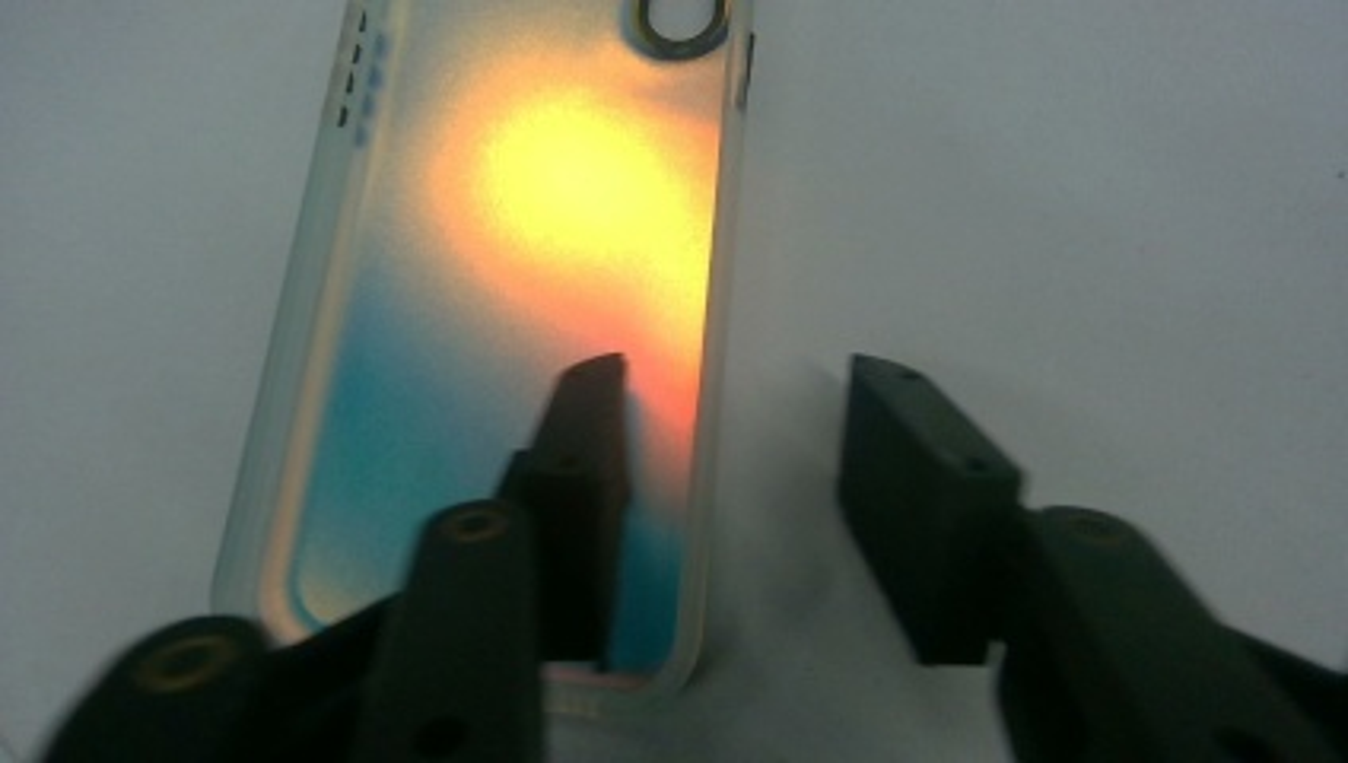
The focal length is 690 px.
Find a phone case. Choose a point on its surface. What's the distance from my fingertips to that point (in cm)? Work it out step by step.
Where the fingertips would meet: at (727, 421), depth: about 11.2 cm
Phone case: at (513, 236), depth: about 12.1 cm
Ahead = object depth - fingertip depth = 12.1 - 11.2 = 0.9 cm
Right of the fingertips: about -3.7 cm
Down from the fingertips: about -3.2 cm
Distance = sqrt(ahead^2 + right^2 + down^2) = sqrt(0.9^2 + (-3.7)^2 + (-3.2)^2) = 5.0 cm
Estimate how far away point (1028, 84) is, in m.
0.118
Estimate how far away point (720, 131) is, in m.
0.121
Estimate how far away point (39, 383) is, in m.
0.122
